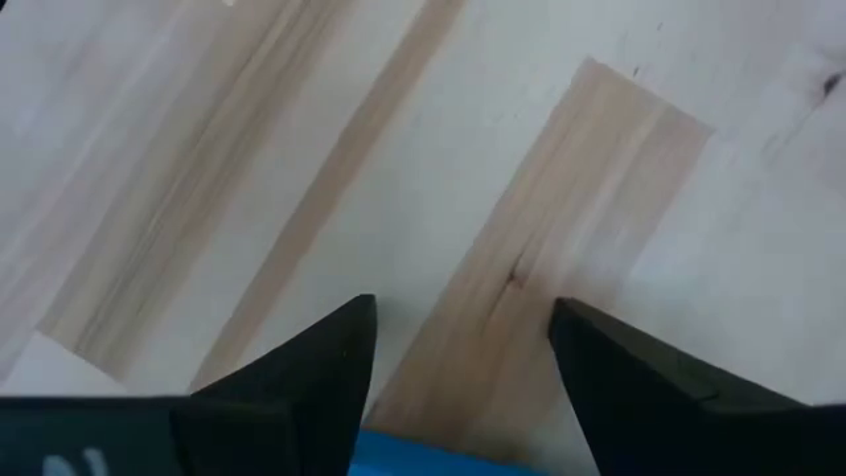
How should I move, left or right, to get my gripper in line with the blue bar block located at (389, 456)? Left
